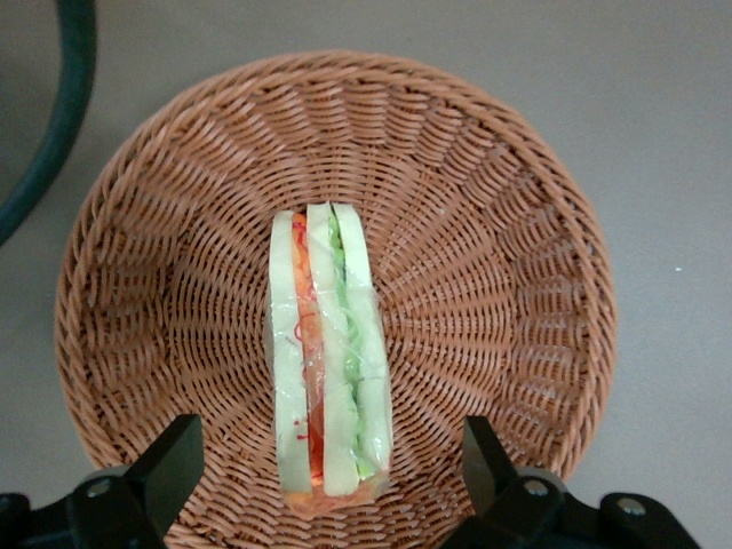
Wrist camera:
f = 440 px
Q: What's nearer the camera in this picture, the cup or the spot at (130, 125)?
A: Not in the image.
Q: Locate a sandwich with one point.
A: (326, 365)
